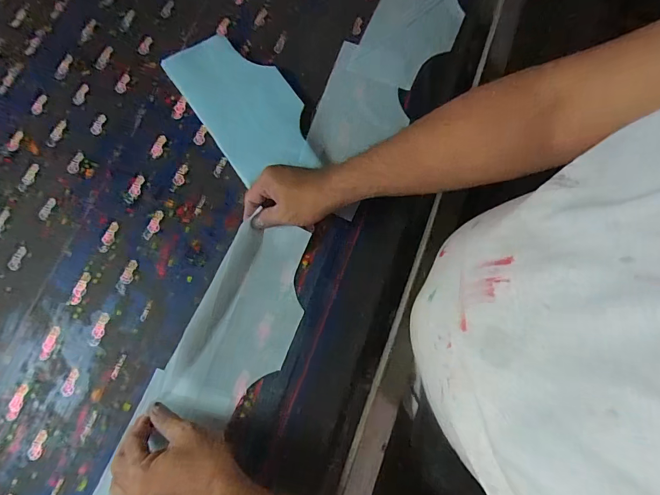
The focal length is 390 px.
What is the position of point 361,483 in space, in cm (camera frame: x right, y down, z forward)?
(3.8, 28.3, 46.4)

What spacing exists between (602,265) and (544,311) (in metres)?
0.05

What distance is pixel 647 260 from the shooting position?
215 mm

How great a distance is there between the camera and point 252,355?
19.54 inches

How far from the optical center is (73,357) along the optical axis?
50.2 cm

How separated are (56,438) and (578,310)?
22.76 inches

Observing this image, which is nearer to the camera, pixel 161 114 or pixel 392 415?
pixel 392 415

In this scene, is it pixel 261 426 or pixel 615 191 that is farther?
pixel 261 426

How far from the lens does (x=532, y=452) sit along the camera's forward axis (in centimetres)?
23.5

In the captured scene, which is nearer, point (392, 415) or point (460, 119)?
point (460, 119)

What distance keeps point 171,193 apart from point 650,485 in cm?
56.7

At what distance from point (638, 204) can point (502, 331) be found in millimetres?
118

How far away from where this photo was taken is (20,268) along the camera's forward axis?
53.4 centimetres

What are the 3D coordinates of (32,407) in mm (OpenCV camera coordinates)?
(-374, 201, 487)

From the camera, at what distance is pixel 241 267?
51.0 cm

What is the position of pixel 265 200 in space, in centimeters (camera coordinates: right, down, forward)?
(-8.4, -6.1, 50.6)

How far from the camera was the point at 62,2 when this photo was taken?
0.65 m

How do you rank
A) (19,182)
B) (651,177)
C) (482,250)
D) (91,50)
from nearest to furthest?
1. (651,177)
2. (482,250)
3. (19,182)
4. (91,50)

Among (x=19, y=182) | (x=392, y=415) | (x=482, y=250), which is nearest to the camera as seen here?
(x=482, y=250)

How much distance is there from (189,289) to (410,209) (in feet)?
1.06

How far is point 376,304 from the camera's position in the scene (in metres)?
0.55

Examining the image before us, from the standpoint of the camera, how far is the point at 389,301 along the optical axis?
551 mm
